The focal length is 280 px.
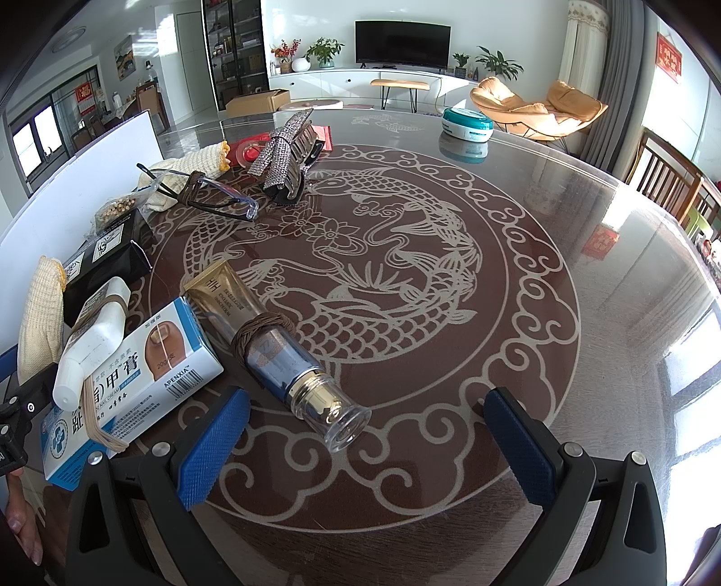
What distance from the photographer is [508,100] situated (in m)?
1.303

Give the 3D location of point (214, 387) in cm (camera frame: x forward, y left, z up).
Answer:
(11.6, 7.2, -3.7)

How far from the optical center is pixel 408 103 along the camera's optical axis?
2005 millimetres

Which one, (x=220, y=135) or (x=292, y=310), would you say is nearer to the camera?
(x=292, y=310)

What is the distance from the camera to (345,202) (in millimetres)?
202

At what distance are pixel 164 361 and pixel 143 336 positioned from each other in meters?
0.022

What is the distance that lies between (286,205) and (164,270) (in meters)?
0.107

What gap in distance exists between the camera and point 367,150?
0.268 metres

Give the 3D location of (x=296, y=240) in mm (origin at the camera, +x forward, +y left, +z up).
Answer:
(175, 45, 45)

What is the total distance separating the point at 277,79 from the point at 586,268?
3.228 m

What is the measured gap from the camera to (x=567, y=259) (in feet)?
0.555

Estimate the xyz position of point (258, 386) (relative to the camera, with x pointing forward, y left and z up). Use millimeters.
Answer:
(118, 48, -35)

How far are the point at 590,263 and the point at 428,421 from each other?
0.619 feet

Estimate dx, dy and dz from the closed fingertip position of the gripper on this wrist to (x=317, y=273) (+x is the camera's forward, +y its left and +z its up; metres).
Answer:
(0.028, 0.028, 0.057)

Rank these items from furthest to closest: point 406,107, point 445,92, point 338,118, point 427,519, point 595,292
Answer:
point 406,107, point 445,92, point 338,118, point 595,292, point 427,519

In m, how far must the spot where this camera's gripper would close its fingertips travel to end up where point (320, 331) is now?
0.035

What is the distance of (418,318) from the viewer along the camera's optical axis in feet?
0.457

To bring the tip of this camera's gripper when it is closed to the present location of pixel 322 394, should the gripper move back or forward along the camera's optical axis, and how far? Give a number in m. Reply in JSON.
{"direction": "back", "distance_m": 0.038}

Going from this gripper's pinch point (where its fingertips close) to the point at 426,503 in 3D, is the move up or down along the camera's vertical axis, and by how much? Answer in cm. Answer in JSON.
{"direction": "down", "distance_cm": 4.0}

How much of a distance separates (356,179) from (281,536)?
0.250m

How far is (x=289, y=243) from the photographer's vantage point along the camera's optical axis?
0.174 metres

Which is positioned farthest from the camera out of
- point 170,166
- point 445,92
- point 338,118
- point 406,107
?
point 406,107

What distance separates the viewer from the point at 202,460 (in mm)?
67

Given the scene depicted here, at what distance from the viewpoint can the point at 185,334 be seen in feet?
0.321

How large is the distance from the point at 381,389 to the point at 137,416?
4.44 inches

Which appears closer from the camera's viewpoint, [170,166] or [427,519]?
[427,519]

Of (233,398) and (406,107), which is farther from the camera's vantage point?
(406,107)
